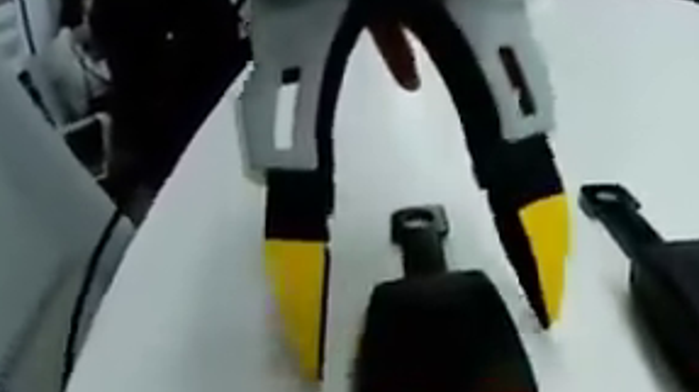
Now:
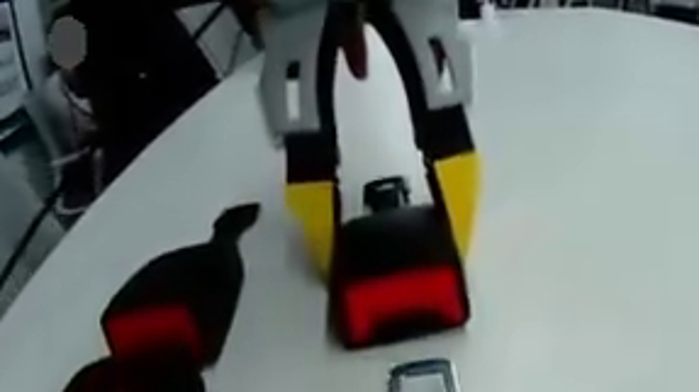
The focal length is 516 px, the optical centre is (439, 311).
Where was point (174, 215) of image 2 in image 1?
hidden
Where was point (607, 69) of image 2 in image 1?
out of view
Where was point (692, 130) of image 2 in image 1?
out of view
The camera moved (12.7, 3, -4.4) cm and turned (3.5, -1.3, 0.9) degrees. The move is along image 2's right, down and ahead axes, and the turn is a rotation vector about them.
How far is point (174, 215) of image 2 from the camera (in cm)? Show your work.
Match in image 1: hidden, so can't triangulate
Estimated depth: about 33.6 cm
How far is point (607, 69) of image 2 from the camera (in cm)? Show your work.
Match in image 1: out of view, so can't triangulate
Estimated depth: about 58.4 cm
